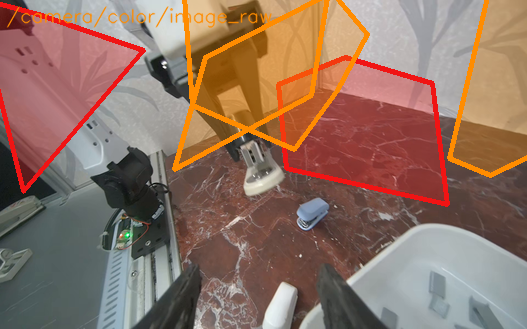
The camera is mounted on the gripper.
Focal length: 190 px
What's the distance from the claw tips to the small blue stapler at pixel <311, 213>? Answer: 9.2 inches.
